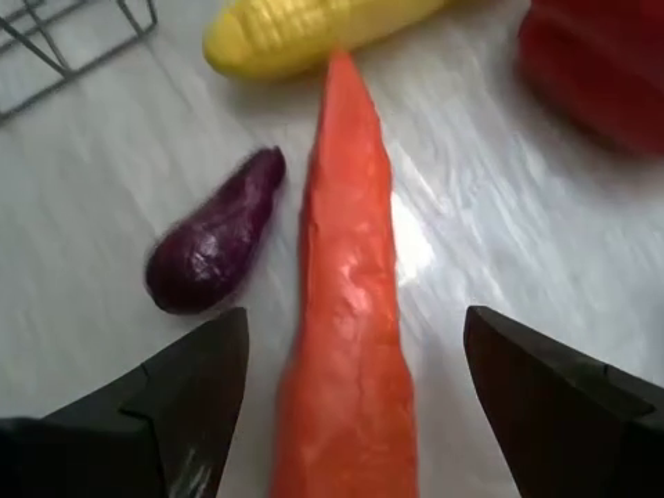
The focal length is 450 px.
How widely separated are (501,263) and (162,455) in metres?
0.109

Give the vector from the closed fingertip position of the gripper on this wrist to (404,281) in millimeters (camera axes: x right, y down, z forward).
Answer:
(15, -9, 27)

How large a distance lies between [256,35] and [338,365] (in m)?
0.096

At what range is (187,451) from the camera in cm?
6.8

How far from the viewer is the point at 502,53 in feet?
0.495

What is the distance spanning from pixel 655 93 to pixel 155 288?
0.142 meters

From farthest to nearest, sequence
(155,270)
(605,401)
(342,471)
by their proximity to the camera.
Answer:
(155,270), (342,471), (605,401)

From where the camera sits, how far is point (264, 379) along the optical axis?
13.3 cm

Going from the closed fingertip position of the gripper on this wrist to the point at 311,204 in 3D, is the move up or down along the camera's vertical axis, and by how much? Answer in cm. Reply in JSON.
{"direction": "up", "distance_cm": 3.1}

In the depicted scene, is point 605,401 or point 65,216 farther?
point 65,216

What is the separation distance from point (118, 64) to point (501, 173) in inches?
5.44

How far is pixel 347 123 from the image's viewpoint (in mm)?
120

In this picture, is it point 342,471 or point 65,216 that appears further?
point 65,216

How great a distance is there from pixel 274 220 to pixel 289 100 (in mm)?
42

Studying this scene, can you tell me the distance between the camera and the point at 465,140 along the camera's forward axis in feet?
0.475

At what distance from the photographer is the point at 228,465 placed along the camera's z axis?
12.8cm

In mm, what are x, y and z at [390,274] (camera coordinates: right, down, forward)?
(14, 6, 111)

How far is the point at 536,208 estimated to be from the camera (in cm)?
13.8

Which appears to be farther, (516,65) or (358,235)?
(516,65)

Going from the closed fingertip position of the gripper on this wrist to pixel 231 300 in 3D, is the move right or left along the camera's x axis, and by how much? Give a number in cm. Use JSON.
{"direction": "left", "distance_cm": 3.8}

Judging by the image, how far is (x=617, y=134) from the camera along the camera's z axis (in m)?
0.131

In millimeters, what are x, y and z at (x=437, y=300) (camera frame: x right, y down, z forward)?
(32, 16, 135)

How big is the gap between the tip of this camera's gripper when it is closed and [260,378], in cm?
4.2

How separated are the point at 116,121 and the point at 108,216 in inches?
1.36

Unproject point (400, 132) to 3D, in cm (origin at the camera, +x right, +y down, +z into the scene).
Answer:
(2.2, -3.8, 14.7)

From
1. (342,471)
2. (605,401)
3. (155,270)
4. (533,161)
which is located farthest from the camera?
(533,161)

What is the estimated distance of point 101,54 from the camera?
0.157m
